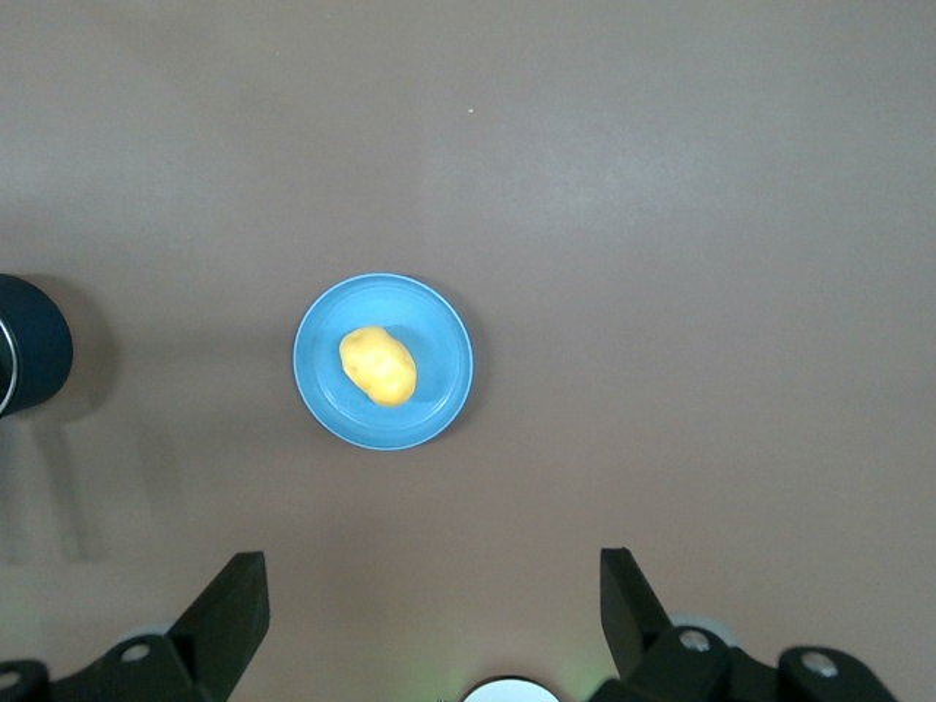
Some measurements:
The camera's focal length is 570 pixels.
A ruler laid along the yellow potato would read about 9.1 centimetres.
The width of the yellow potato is 6.3 centimetres.
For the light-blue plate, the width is 19.6 centimetres.
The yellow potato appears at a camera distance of 57.5 centimetres.
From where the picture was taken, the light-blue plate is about 61.7 centimetres away.
